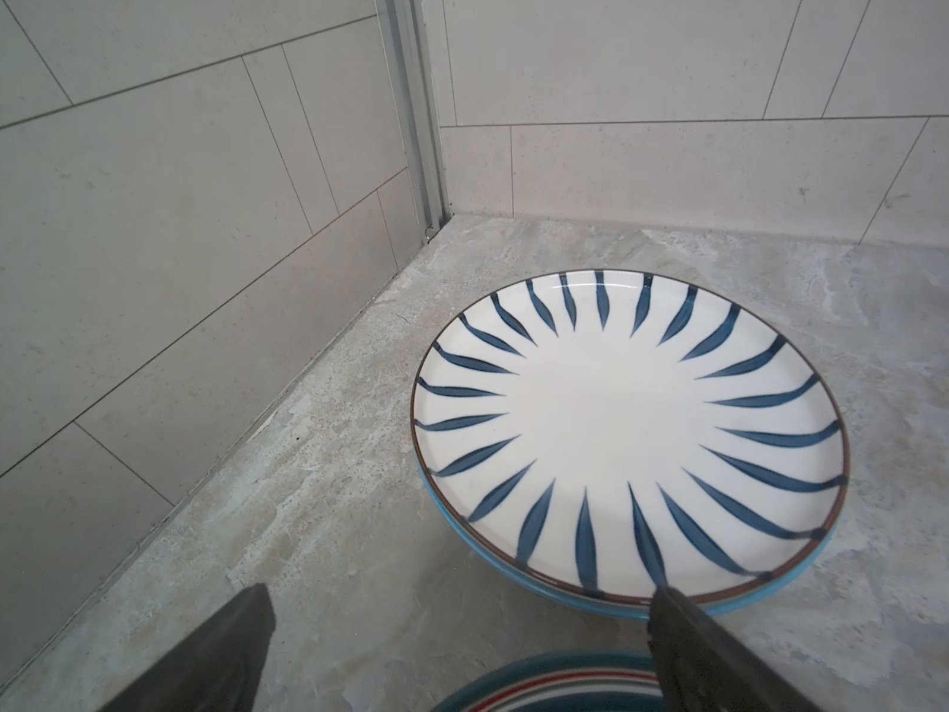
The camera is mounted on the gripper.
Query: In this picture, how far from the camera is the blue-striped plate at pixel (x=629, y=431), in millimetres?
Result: Approx. 201 mm
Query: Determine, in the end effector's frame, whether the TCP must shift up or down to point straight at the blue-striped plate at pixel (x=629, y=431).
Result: Down
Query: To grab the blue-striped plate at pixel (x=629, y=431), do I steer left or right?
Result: Right
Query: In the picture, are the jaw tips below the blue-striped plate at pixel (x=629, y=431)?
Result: Yes
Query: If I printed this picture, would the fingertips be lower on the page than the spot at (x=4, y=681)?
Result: No
